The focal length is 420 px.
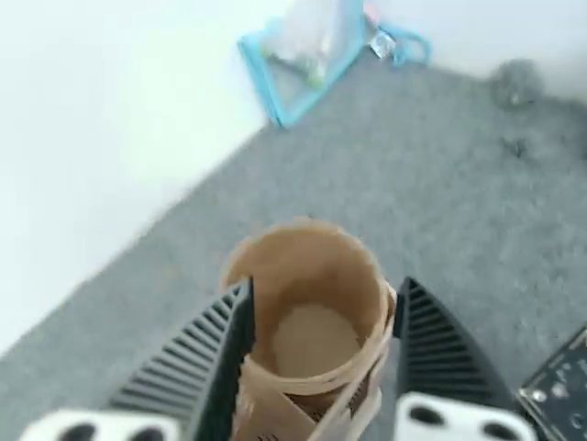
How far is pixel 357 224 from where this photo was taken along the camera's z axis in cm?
35.5

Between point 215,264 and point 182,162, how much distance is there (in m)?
0.138

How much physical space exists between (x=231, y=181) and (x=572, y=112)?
327 millimetres

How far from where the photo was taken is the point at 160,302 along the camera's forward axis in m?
0.336

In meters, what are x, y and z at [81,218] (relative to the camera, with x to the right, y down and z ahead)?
(-0.193, 0.002, 0.396)

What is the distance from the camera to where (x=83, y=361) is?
1.047 feet

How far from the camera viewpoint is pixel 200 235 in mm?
363

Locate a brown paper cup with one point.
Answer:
[312, 335]

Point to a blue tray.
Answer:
[312, 47]

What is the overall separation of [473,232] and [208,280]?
220 mm

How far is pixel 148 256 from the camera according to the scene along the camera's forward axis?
0.357 meters

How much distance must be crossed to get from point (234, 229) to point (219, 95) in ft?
0.604

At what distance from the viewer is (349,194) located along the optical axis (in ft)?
1.210

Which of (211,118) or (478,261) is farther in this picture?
(211,118)

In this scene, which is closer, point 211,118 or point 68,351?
point 68,351

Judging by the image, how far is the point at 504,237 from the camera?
1.113 ft

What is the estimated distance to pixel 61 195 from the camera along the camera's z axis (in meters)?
0.395

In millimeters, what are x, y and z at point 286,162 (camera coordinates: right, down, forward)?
(1, -51, 391)

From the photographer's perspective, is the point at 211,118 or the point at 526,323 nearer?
the point at 526,323
